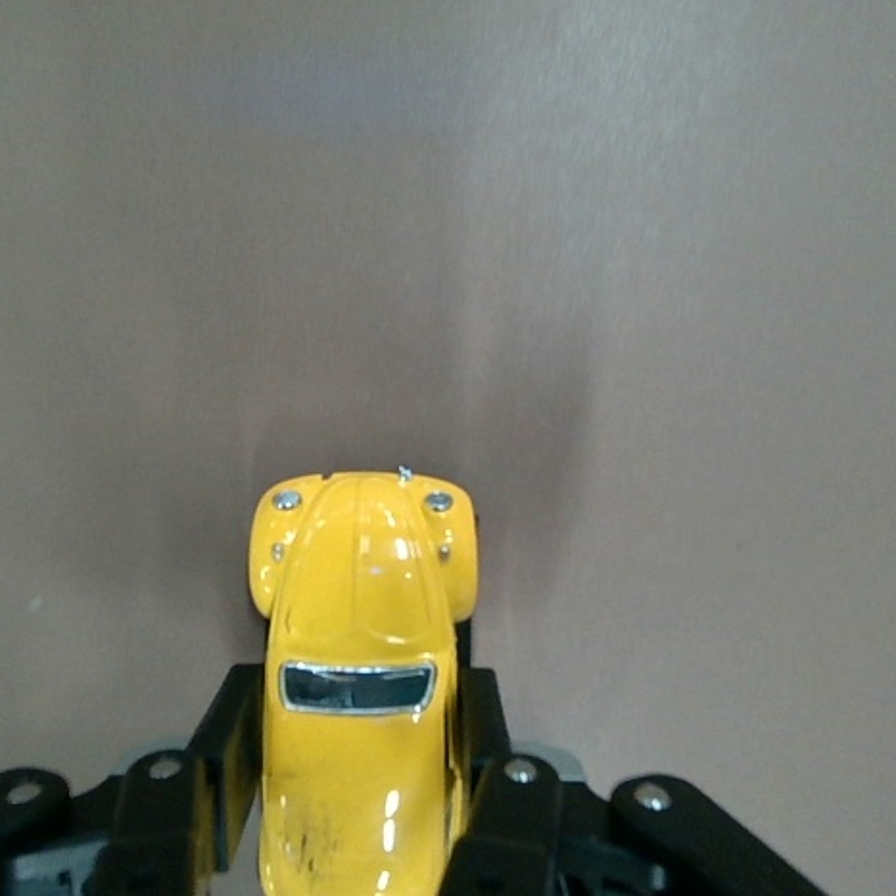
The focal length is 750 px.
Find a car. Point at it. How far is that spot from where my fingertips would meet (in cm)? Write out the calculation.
Where the fingertips would meet: at (366, 708), depth ≈ 16.4 cm
Car: at (361, 555), depth ≈ 13.9 cm
Forward = object depth - fingertip depth = 13.9 - 16.4 = -2.5 cm
Right of the fingertips ≈ 0.1 cm
Down from the fingertips ≈ -3.8 cm
Total distance = sqrt(forward^2 + right^2 + down^2) = sqrt((-2.5)^2 + 0.1^2 + (-3.8)^2) = 4.5 cm
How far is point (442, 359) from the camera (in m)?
0.163
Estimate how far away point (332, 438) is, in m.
0.164
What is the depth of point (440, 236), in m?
0.160
